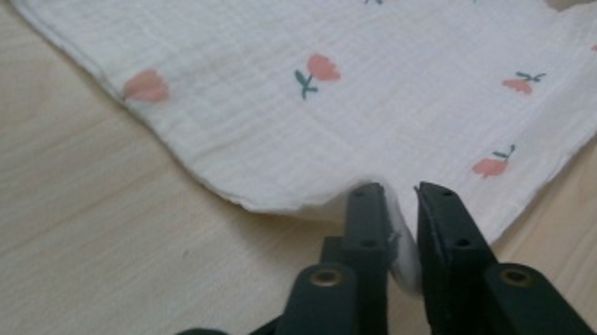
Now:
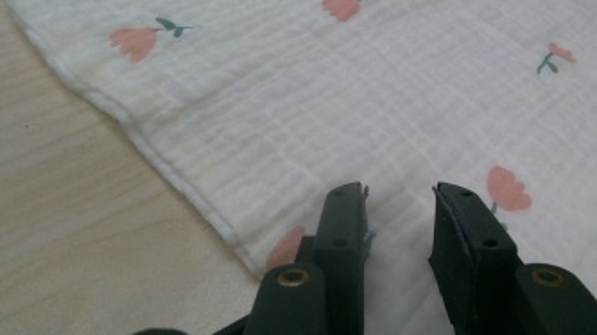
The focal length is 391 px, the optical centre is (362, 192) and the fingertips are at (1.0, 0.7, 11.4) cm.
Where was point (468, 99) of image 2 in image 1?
[303, 12]
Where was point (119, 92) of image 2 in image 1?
out of view
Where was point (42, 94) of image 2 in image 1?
out of view
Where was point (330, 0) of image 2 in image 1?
out of view
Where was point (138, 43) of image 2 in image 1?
out of view
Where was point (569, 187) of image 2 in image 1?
[370, 70]
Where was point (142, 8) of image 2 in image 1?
out of view
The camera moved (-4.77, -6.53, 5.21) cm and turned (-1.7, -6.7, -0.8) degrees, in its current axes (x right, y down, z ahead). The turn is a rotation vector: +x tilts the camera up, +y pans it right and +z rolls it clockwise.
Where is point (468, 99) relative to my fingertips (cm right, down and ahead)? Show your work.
In image 1: (303, 12)
Lens distortion: small
Without the rotation = (303, 12) rotated by (1.7, 6.7, 0.8) degrees = (351, -1)
Shift in x = 351 − 468 = -117 px
Pixels from centre = 351 − 362 = -11 px
Depth = (focal length × move right − pixels from centre × move ahead) / shift = (391 × (-4.77) − (-11) × 5.21) / (-117) = (-1865.07 − (-57.31)) / (-117) = -1807.76 / (-117) = 15.5 cm
Right of the camera = (x − centre x) × depth / focal length = (468 − 362) × 15.5 / 391 = 4.2 cm
Down from the camera = (y − centre y) × depth / focal length = (99 − 192) × 15.5 / 391 = -3.7 cm
From the fingertips = (right, down, depth) − fingertips = (4.2, -3.7, 15.5) − (1.0, 0.7, 11.4) = (3.2, -4.4, 4.1) cm
Between the fingers? no
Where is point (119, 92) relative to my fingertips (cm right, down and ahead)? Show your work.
In image 1: out of view, so can't triangulate
Estimated depth ≈ 12.7 cm
Right of the camera = (x − centre x) × depth / focal length = (119 − 362) × 12.7 / 391 = -7.9 cm
Down from the camera = (y − centre y) × depth / focal length = (92 − 192) × 12.7 / 391 = -3.2 cm
From the fingertips = (right, down, depth) − fingertips = (-7.9, -3.2, 12.7) − (1.0, 0.7, 11.4) = (-8.9, -3.9, 1.3) cm
Between the fingers? no
